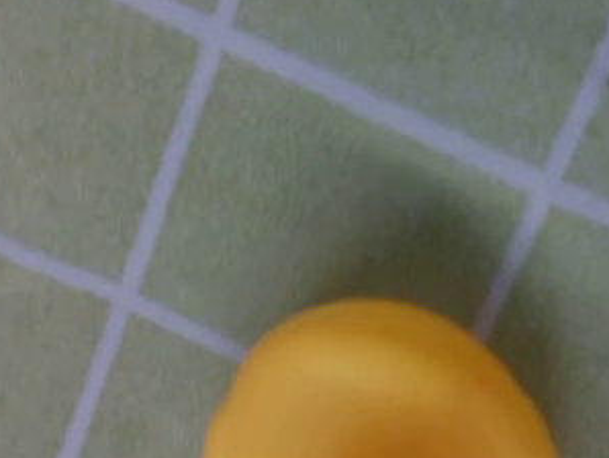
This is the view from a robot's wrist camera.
Query: For the log: distance between point (x=11, y=35) and point (x=569, y=393) (inches)? A rough figure will do. Reply in plain English.
Result: The distance is about 4 in.
Query: In this photo, does point (x=11, y=35) lie less than 5.5 in from the point the shot was taken from?
Result: Nope.
Query: From the camera, how far is point (x=252, y=213) (inches)? A rough figure will do. Reply in plain English.
Result: I'd say 7 in.
Query: Point (x=395, y=23): more than 4 in from the lens or not?
Result: Yep.
Query: Can you estimate how far point (x=92, y=56) is from point (x=548, y=346) (inches)? A rough figure will do. Reply in plain English.
Result: About 3 in, straight-line.
Query: In this photo, does point (x=569, y=393) lie less than 10 in from the point the shot was taken from?
Result: Yep.
